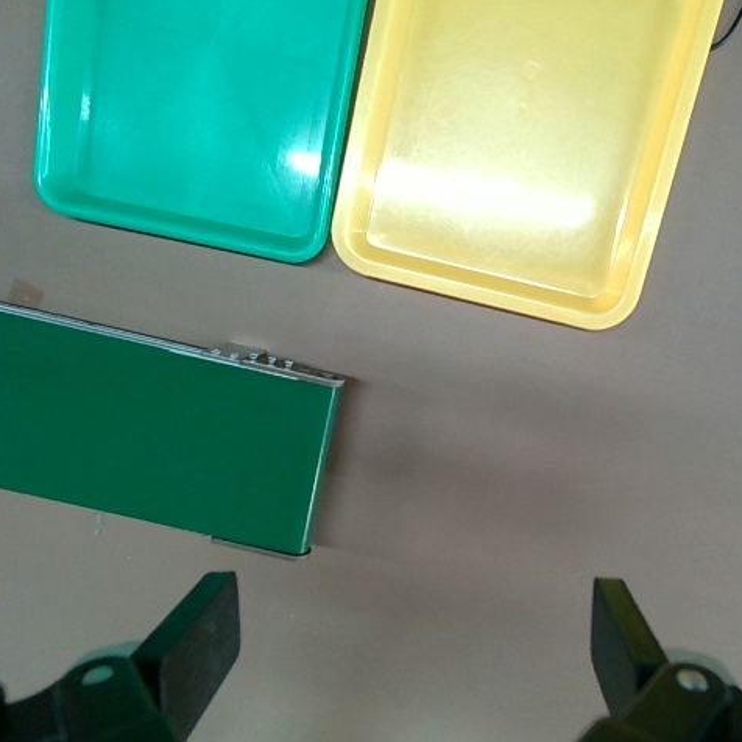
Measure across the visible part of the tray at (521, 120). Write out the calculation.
True size ~ 26.3 cm
Edges: (358, 94), (674, 166)
Size in the image = sqrt((674 - 358)**2 + (166 - 94)**2) = 324 px
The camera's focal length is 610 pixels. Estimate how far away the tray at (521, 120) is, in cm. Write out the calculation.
Depth = focal length * true size / size in the image = 610 * 26.3 / 324 = 49.5 cm
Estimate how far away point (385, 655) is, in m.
0.597
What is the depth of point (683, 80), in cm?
48.2
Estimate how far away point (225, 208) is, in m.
0.527
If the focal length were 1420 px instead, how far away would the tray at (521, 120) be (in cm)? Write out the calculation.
Depth = focal length * true size / size in the image = 1420 * 26.3 / 324 = 115.3 cm
